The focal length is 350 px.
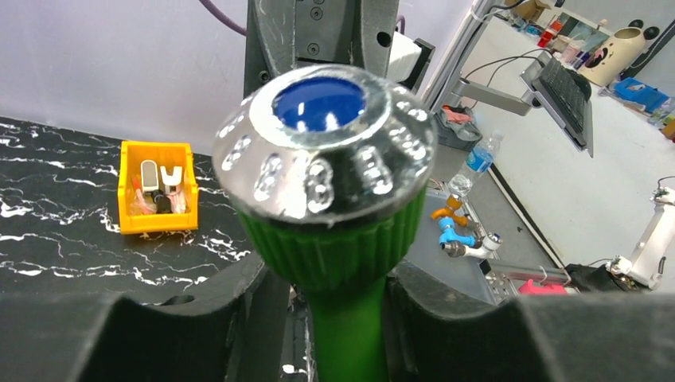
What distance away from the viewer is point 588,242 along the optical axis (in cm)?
207.2

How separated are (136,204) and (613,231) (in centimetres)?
237.4

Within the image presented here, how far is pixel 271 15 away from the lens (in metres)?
0.158

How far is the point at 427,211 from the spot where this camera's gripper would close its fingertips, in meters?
0.812

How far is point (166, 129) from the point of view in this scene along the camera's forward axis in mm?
790

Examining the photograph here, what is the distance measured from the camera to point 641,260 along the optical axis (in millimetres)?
804

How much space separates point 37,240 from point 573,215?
2.622 meters

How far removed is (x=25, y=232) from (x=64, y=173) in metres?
0.145

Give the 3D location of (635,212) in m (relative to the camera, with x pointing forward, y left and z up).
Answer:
(1.848, -1.657, -0.101)

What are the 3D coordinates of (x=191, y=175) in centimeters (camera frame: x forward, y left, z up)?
(63.2, 25.8, 3.5)

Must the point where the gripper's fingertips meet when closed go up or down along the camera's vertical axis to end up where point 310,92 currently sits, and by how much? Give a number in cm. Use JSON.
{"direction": "up", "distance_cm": 3.9}

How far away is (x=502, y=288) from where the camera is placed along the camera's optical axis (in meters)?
0.798

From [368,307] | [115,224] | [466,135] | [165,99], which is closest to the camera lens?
[368,307]

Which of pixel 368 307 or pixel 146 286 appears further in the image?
pixel 146 286

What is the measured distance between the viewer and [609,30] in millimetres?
2595

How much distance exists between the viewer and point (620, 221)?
1.910 metres

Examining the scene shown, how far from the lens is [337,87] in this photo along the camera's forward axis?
7.1 centimetres

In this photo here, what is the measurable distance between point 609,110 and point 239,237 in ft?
8.076

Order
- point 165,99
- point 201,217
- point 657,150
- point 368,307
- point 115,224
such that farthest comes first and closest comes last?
point 657,150 > point 165,99 > point 201,217 > point 115,224 > point 368,307

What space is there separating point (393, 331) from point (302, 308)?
55.4 cm

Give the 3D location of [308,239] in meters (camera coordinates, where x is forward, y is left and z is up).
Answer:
(0.061, 0.004, -0.008)

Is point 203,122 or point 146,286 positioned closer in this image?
point 146,286

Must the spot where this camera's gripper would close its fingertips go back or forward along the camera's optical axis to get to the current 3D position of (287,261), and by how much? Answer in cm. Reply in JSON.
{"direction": "back", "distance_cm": 8.0}

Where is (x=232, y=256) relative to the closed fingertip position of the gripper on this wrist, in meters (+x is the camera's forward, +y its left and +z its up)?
(0.477, 0.178, -0.096)

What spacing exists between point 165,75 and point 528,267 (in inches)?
37.87

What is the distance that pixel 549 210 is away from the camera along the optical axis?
2387mm
